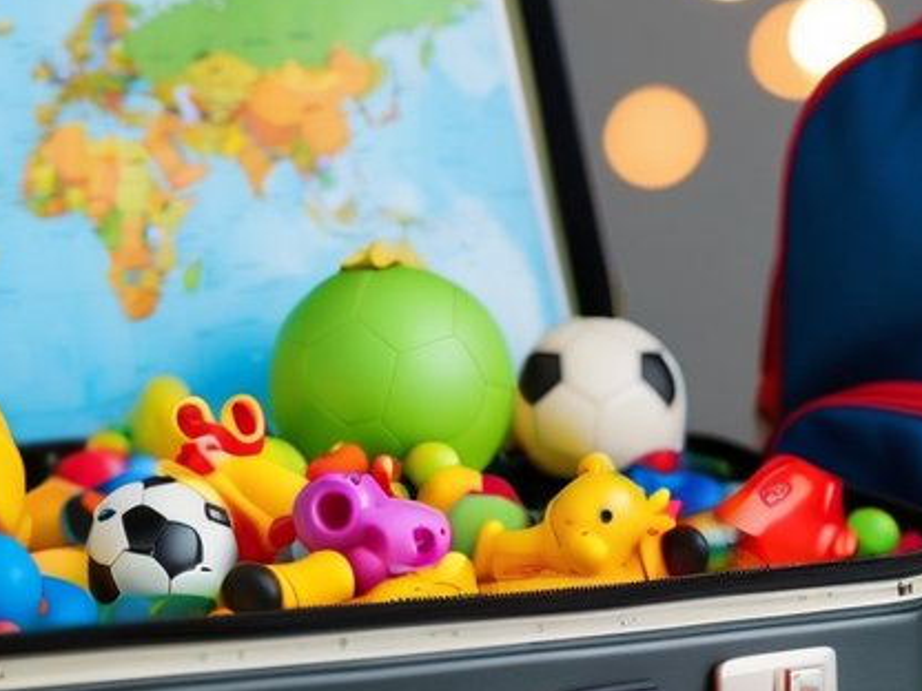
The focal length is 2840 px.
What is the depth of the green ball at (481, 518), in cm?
144.4
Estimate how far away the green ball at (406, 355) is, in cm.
156.3
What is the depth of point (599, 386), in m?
1.597
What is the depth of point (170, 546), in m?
1.344
